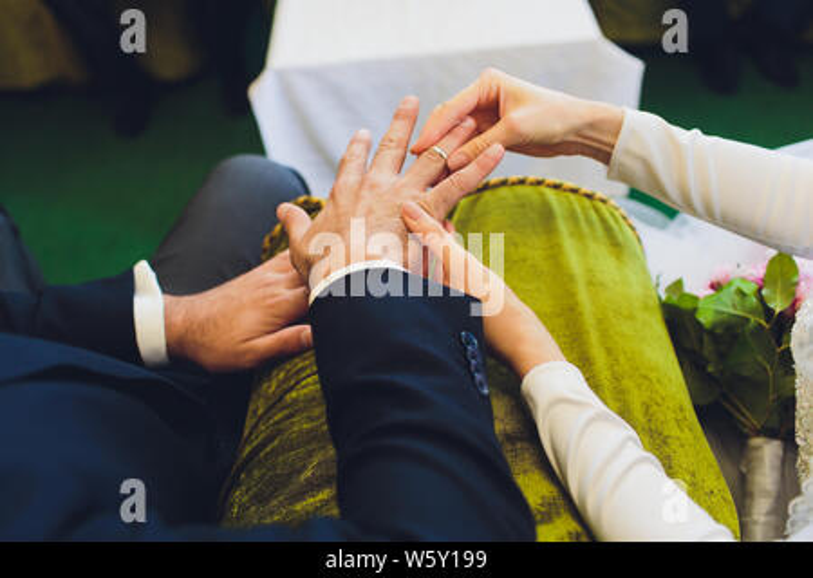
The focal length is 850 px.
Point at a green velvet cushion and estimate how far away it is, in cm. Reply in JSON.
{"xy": [588, 331], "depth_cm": 73.5}
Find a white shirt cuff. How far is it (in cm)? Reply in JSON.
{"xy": [149, 316], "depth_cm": 78.3}
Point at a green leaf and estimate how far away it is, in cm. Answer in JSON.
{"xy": [730, 307], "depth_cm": 75.5}
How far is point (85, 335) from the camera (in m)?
0.772
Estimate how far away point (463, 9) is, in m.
1.033
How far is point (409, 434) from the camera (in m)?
0.550
